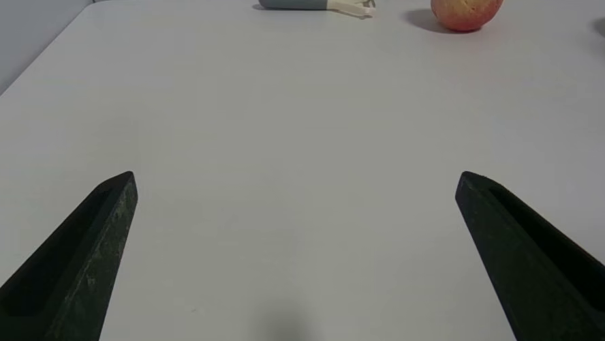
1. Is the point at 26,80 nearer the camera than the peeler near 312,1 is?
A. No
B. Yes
B
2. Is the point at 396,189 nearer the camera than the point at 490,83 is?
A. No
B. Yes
B
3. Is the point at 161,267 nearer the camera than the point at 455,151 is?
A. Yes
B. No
A
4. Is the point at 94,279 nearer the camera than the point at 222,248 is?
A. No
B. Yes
B
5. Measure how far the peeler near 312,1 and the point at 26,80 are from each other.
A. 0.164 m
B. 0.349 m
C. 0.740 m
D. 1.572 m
B
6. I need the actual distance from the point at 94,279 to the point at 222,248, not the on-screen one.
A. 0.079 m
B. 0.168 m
B
